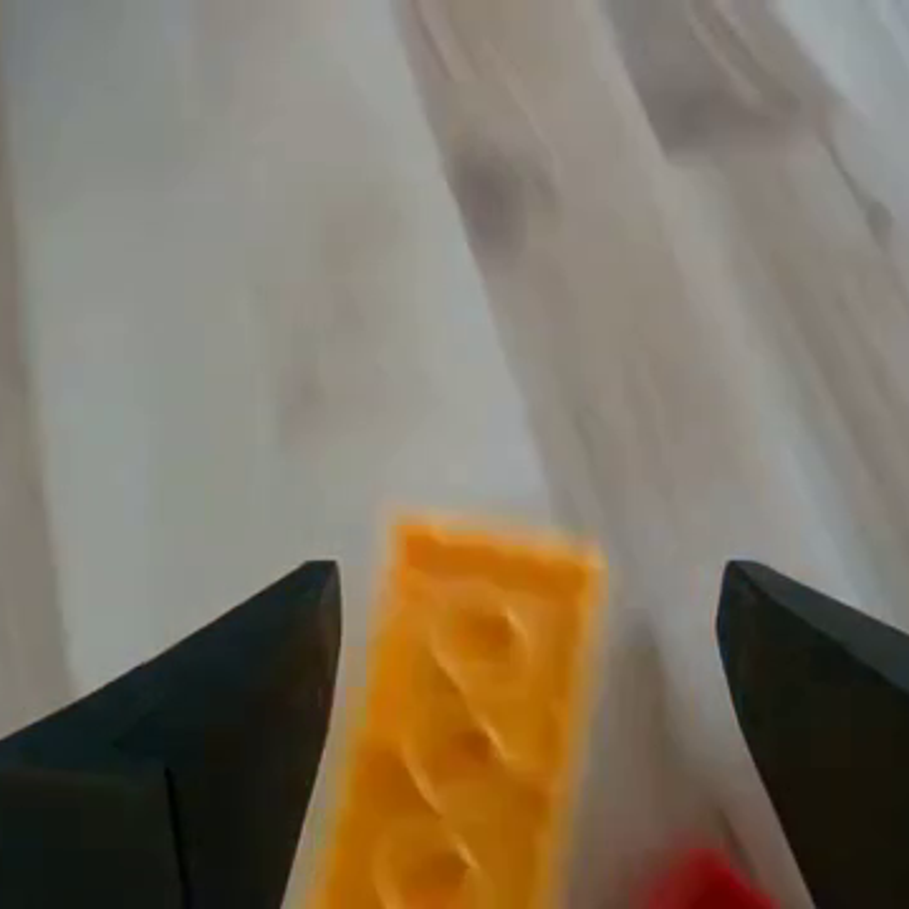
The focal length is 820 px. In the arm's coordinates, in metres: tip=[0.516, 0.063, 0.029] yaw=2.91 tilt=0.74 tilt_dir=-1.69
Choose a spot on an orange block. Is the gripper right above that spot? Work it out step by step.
Orange block: at (460, 733)
Where the gripper would land: (533, 596)
Error right in the image ≈ -0.010 m
Error up in the image ≈ -0.018 m
Image right, in the arm's axes = (cos(yaw), sin(yaw)) = (cos(2.91), sin(2.91)) = (-0.973, 0.230)
Image up, in the arm's axes = (-sin(yaw), cos(yaw)) = (-0.230, -0.973)
Move = error right × image right + error up × image up = -0.010 × (-0.973, 0.230) + (-0.018) × (-0.230, -0.973) = (0.014, 0.015) m
Goal = tip + move = (0.516, 0.063) + (0.014, 0.015) = (0.530, 0.078) m
Distance to move = √(0.014² + 0.015²) = 0.021 m
Lined up (within 0.02 m)? 0.021 ≥ 0.02, so no
